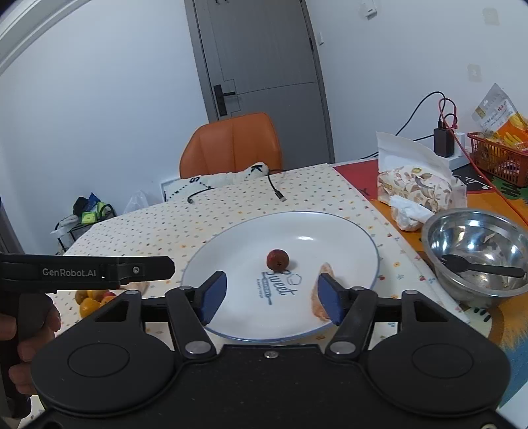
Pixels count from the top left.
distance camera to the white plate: 23 centimeters
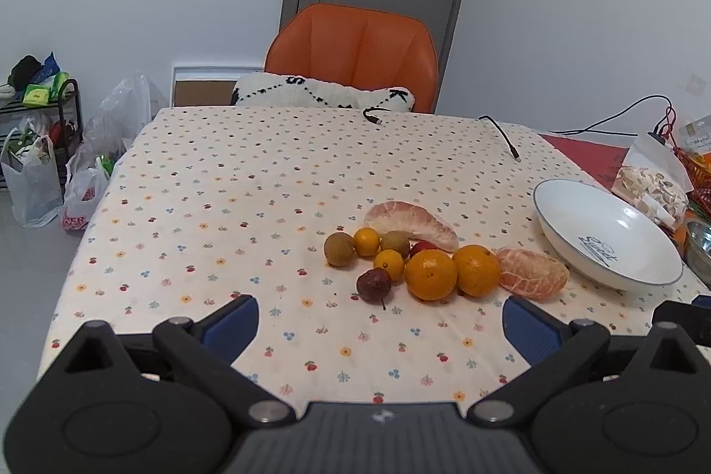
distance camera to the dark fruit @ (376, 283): 27 centimeters
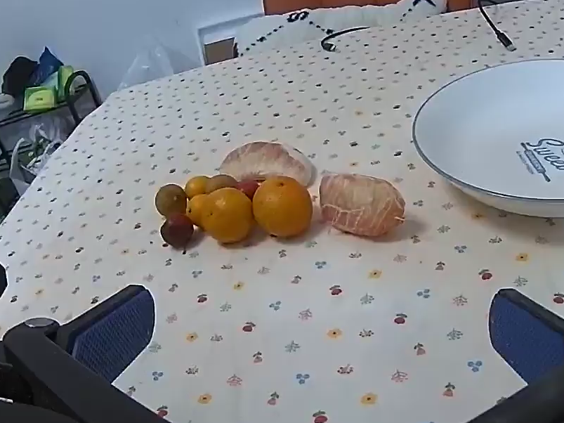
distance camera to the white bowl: 38 centimeters
